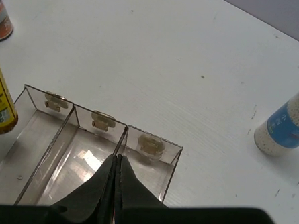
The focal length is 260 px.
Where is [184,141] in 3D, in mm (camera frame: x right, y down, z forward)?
(55, 47, 425)

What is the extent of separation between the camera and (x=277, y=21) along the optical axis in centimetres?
57.9

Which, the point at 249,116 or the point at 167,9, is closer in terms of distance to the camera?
the point at 249,116

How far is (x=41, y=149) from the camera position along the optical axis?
38.4 cm

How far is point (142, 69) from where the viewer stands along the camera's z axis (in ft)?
1.598

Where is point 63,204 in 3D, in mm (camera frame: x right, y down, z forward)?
(-27, 29, 78)

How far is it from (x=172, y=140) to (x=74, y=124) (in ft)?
0.515

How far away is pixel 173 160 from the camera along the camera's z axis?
1.264 ft

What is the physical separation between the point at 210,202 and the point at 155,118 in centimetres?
15.4

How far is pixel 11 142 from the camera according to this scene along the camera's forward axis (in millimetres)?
382

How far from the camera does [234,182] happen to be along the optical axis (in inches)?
15.80

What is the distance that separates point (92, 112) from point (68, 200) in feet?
0.937

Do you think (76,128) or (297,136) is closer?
(297,136)

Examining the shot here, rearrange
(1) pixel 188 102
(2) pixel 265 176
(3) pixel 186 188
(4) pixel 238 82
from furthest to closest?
(4) pixel 238 82 > (1) pixel 188 102 > (2) pixel 265 176 > (3) pixel 186 188

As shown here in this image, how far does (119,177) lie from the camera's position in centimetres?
10.8

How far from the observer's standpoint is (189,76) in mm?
493

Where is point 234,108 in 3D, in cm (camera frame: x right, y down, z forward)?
(14.7, -0.4, 47.0)

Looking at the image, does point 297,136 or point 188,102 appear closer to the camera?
point 297,136

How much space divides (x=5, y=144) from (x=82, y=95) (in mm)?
144

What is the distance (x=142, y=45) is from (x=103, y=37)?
77 millimetres

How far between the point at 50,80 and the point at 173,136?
0.233 metres

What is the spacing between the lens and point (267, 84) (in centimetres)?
50.8

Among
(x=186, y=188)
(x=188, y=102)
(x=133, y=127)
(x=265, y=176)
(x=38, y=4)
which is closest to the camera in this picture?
(x=133, y=127)
